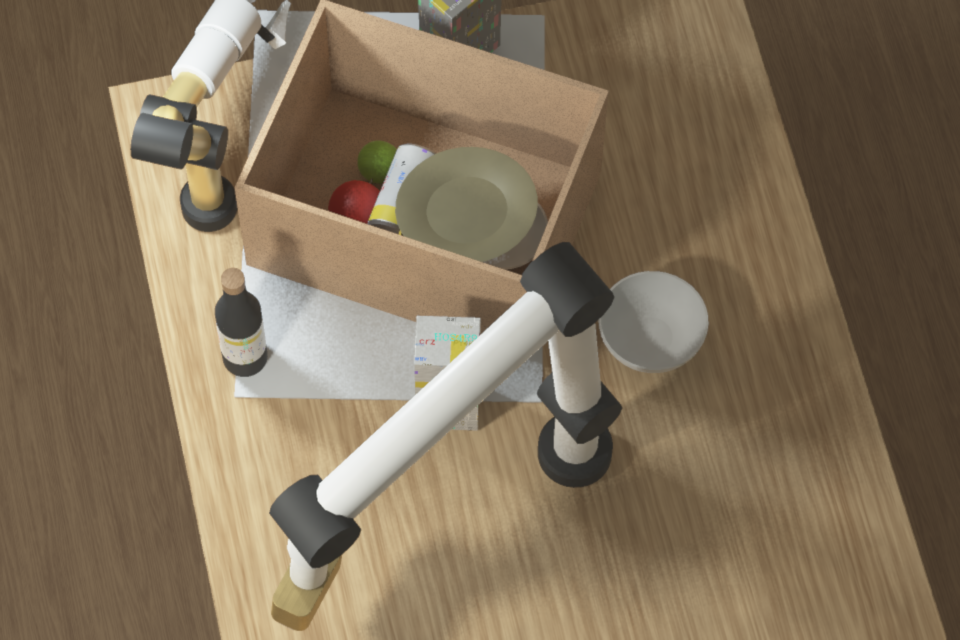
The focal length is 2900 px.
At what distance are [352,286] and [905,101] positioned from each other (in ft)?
4.685

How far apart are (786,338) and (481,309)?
42.0cm

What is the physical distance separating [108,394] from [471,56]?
1.143 metres

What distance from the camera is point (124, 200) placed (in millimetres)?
4813

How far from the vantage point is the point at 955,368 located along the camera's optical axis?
4.689m

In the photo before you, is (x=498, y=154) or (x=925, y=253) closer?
(x=498, y=154)

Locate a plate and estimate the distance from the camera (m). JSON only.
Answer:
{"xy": [467, 202], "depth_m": 3.804}

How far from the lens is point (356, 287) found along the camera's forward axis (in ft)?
12.571

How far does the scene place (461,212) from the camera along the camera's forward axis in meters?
3.796

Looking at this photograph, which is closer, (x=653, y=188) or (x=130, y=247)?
(x=653, y=188)

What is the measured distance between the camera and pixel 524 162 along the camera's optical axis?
3.963 meters

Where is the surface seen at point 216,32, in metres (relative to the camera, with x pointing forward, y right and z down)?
(3.829, -0.347, -0.379)

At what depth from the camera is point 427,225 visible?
3.787m

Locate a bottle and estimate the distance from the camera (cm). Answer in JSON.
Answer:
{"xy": [240, 326], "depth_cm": 369.3}

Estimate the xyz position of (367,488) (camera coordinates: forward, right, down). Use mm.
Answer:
(3314, -128, 192)

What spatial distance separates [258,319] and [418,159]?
1.044ft

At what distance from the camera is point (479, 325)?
3639 mm

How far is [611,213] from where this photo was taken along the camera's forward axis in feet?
12.916

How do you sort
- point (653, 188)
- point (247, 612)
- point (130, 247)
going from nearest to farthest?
point (247, 612)
point (653, 188)
point (130, 247)
